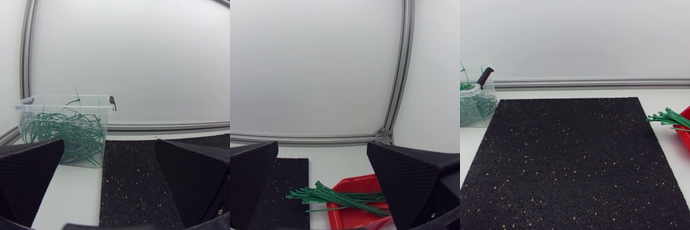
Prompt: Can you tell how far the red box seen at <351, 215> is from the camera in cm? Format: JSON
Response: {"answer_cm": 36.7}

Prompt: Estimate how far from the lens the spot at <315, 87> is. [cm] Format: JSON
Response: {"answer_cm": 55.3}

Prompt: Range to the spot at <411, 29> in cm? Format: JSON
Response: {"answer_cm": 45.4}

